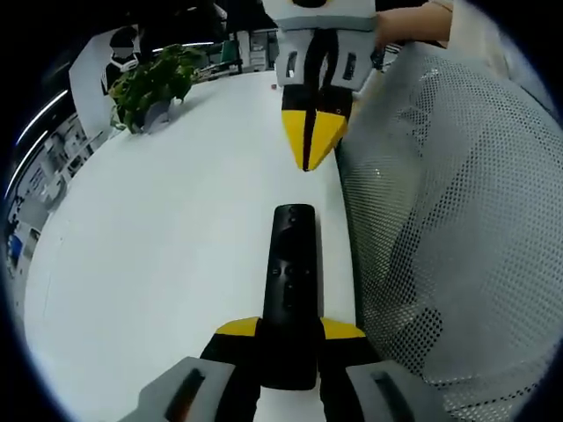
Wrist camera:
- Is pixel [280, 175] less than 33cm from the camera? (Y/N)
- Y
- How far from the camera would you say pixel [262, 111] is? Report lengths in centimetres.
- Around 37.9cm.
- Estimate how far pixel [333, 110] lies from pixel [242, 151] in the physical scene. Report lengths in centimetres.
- It's about 18.8cm.
